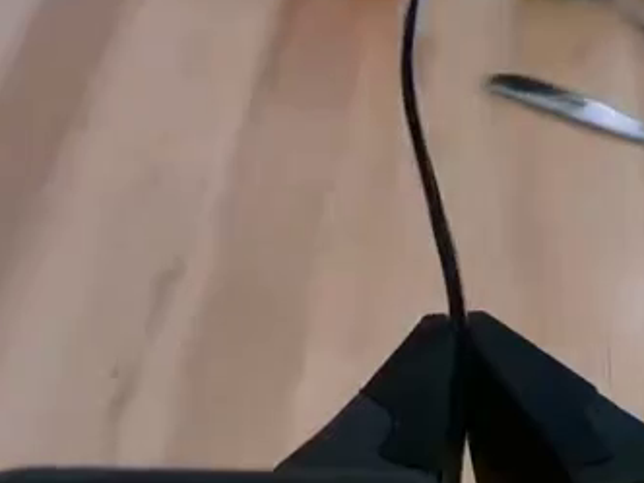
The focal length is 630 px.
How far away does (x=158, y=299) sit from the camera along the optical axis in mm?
230

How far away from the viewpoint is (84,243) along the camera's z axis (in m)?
0.229

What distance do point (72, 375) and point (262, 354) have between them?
0.062m

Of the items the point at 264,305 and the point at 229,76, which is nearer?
the point at 264,305

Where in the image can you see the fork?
(414,90)

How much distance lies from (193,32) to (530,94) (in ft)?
0.581

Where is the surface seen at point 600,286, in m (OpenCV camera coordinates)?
(0.139, 0.022, 0.300)

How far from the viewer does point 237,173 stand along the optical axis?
0.258 meters

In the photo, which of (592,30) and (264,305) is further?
(592,30)

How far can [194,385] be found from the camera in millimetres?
222

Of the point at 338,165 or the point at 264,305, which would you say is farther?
the point at 338,165

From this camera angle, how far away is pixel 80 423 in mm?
207

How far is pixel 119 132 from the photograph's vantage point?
0.248m

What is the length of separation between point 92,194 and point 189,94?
59 mm

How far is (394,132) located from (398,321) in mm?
91

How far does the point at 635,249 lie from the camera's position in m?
0.317

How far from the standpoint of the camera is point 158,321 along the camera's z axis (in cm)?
22.7

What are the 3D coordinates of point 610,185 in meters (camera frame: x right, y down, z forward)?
(0.159, -0.031, 0.330)
